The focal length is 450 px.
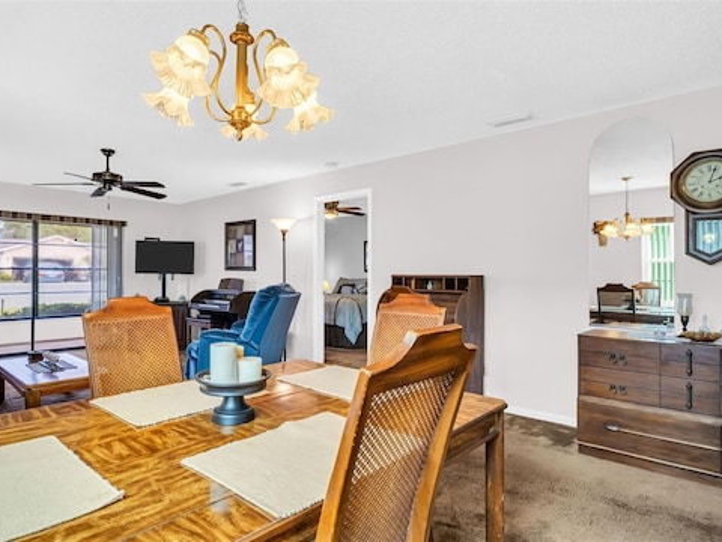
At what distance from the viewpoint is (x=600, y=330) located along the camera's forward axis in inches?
129

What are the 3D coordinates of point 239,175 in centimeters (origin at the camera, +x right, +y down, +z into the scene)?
(-151, -118, 540)

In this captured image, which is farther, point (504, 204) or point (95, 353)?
point (504, 204)

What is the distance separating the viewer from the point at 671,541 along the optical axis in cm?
207

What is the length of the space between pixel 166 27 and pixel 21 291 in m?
5.97

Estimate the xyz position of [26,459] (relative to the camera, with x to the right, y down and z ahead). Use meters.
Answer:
(-0.79, 0.44, 0.98)

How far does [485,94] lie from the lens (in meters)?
3.05

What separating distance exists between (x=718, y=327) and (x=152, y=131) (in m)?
4.33

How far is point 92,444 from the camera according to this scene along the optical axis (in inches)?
43.6

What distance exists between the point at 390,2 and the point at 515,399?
10.3 feet

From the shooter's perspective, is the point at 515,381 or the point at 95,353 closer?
the point at 95,353

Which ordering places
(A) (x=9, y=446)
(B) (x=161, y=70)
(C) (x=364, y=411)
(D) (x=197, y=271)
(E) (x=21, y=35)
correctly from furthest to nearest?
(D) (x=197, y=271)
(E) (x=21, y=35)
(B) (x=161, y=70)
(A) (x=9, y=446)
(C) (x=364, y=411)

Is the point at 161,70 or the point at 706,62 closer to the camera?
the point at 161,70

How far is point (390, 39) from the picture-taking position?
2.30 m

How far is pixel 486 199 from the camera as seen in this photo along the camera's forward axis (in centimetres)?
403

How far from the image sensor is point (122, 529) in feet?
2.44

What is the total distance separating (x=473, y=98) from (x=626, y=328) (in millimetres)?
1905

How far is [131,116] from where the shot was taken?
3.24 meters

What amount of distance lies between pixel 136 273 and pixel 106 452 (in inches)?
258

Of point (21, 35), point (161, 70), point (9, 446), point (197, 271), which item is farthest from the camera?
point (197, 271)

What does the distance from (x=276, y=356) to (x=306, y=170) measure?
221cm

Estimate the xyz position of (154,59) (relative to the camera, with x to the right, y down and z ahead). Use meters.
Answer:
(-0.71, -0.72, 1.46)

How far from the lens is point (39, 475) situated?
2.98 ft
